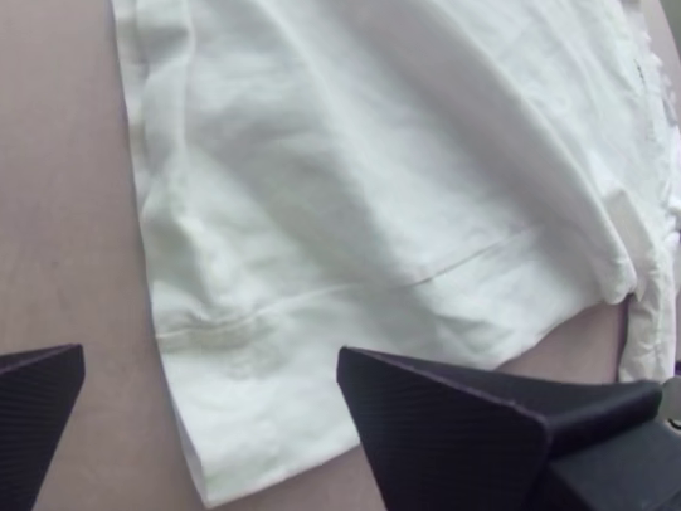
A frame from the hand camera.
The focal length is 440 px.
Input: Looking at this photo, is the surface at (377, 460) farther from the camera than the surface at (305, 502)?
Output: No
Input: Looking at this photo, is the surface at (457, 67) farther from the camera than the surface at (0, 215)?
Output: Yes
Input: Looking at this photo, is the surface at (130, 121) farther from the camera than the surface at (263, 135)?
Output: No
Input: Is the surface at (331, 351) less than 27cm out from the lens?
Output: Yes
